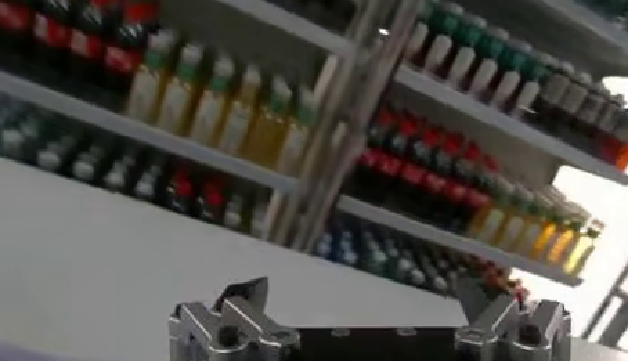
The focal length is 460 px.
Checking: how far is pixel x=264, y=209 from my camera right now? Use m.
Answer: ~1.280 metres
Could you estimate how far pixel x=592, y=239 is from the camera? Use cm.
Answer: ~137.8 centimetres
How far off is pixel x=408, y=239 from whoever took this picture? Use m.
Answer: ~1.517 metres
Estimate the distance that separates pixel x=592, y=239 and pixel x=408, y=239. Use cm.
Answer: ~57.0 centimetres
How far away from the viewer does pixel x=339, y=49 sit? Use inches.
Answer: ~42.4 inches
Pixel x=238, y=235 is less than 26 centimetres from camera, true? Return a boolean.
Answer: False
